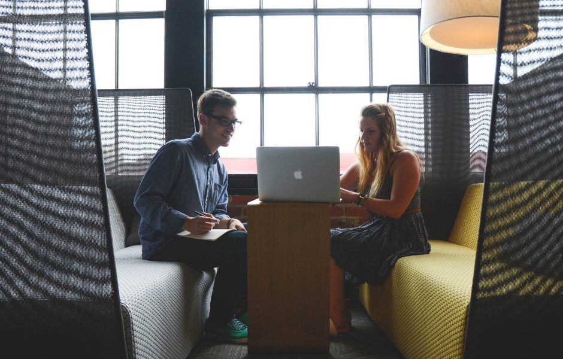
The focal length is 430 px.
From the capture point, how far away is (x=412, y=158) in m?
2.05

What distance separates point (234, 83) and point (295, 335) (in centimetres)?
187

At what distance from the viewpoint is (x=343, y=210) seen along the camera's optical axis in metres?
2.88

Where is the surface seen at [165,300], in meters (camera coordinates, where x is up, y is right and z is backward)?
(-0.41, -0.39, -1.46)

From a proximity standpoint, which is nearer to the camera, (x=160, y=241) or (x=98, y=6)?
(x=160, y=241)

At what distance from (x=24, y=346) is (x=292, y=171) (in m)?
1.08

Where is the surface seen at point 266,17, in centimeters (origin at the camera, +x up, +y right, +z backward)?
(114, -11, -304)

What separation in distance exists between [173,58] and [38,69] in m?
2.03

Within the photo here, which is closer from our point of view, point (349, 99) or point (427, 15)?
point (427, 15)

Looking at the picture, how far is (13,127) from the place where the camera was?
3.18ft

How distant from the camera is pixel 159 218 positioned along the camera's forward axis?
1.81 metres

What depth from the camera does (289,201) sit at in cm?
178

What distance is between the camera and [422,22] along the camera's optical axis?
6.25ft

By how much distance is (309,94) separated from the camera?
3.00 metres

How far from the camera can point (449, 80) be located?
9.59 feet

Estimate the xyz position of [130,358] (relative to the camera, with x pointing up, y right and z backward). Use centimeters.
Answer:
(-47, -40, -113)

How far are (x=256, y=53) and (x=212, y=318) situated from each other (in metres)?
1.85

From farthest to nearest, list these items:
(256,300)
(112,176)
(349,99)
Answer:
(349,99)
(112,176)
(256,300)

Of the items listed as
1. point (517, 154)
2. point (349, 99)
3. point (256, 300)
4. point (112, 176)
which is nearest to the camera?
point (517, 154)

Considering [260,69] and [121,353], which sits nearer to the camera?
[121,353]

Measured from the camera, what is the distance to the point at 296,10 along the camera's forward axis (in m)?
3.02

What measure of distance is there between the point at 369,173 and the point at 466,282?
101 cm

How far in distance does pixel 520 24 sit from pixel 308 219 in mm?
1053
